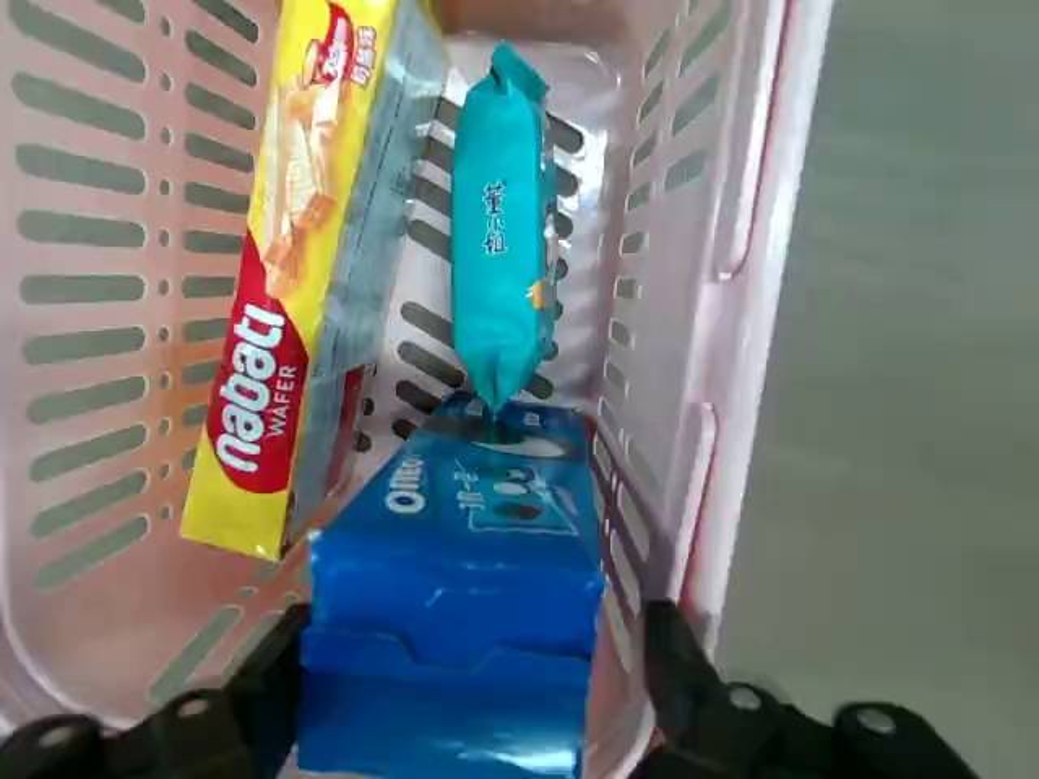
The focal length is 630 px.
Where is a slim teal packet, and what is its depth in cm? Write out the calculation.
Pixel: (504, 187)
Opposite edges: (504, 44), (504, 403)
Size in pixels = 403 - 44 = 359 px
Real size: about 13.0 cm
Depth = focal length * real size / size in pixels = 630 * 13.0 / 359 = 22.8 cm
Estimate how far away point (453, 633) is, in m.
0.12
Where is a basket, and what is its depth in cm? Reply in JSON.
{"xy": [679, 101], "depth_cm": 18.3}
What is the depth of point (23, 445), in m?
0.17
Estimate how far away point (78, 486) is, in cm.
19.1
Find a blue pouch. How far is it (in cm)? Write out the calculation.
Pixel: (448, 640)
Opposite edges: (314, 575), (597, 598)
Size in pixels = sqrt((597 - 314)^2 + (598 - 575)^2) = 284 px
Real size: about 5.6 cm
Depth = focal length * real size / size in pixels = 630 * 5.6 / 284 = 12.4 cm
